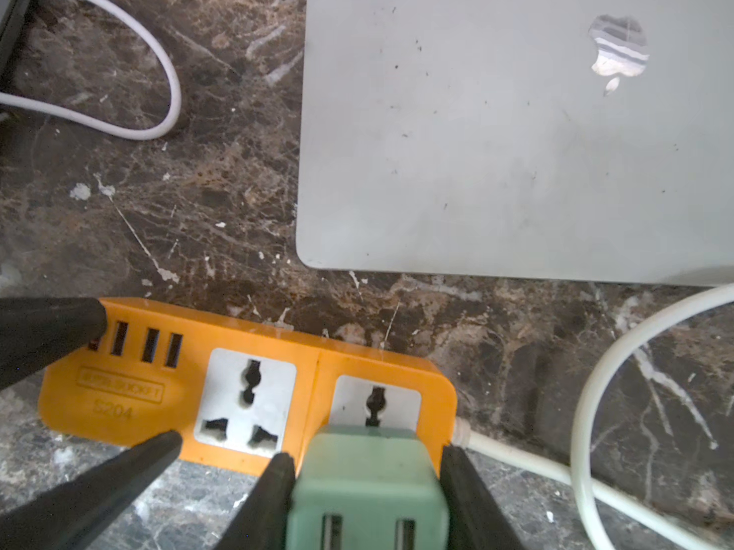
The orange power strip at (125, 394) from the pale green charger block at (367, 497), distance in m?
0.099 m
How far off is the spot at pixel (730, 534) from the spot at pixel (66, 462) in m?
0.331 m
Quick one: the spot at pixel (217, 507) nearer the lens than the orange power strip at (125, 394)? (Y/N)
N
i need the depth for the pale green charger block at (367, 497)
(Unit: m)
0.081 m
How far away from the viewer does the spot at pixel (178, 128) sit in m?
0.165 m
